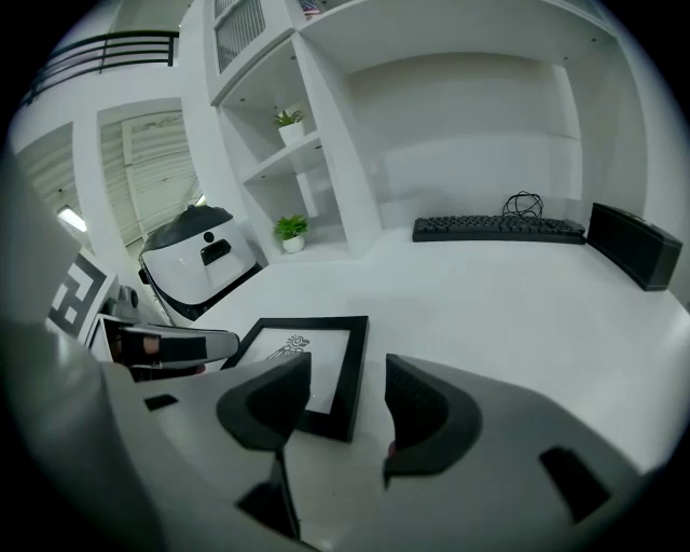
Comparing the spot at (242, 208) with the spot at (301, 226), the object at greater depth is the spot at (242, 208).
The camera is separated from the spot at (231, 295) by 33.6cm.
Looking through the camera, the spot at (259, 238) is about 43.2cm away.
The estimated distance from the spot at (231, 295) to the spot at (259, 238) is 18.3cm.
